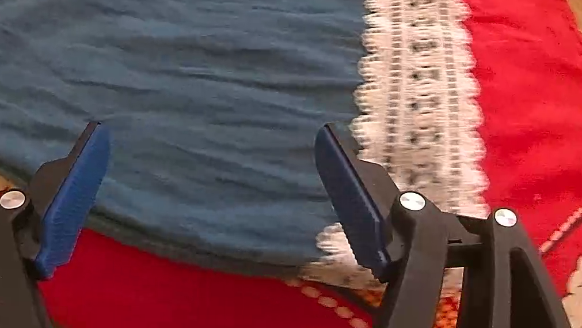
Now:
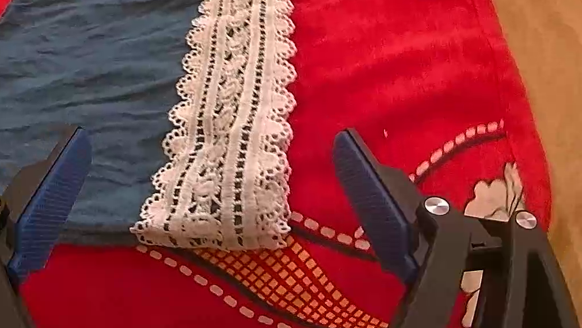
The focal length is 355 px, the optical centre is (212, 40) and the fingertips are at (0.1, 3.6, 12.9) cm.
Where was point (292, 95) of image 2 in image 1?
[483, 142]
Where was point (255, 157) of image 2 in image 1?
[461, 206]
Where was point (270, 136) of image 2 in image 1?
[471, 185]
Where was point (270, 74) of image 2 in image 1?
[461, 111]
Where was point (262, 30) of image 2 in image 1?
[450, 57]
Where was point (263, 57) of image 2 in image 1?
[456, 91]
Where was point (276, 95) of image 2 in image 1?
[467, 137]
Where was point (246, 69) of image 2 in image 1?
[441, 99]
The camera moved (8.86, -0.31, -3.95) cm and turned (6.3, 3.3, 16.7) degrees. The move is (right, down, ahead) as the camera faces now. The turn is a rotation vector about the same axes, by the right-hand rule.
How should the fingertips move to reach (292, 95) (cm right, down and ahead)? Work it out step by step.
Same point in image 1: (483, 142)
Lens distortion: too large to triangulate
Estimated depth ≈ 17.1 cm
Right of the camera ≈ 4.0 cm
Down from the camera ≈ 2.8 cm
Offset = (right, down, depth) - fingertips = (4.0, 2.8, 17.1) - (0.1, 3.6, 12.9) = (3.9, -0.8, 4.2) cm
Between the fingers? no
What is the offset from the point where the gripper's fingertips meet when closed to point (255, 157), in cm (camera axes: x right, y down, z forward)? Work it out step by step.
Same point in image 1: (461, 206)
Lens distortion: too large to triangulate
Estimated depth ≈ 14.4 cm
Right of the camera ≈ 1.8 cm
Down from the camera ≈ 4.9 cm
Offset = (right, down, depth) - fingertips = (1.8, 4.9, 14.4) - (0.1, 3.6, 12.9) = (1.7, 1.3, 1.5) cm
Between the fingers? maybe
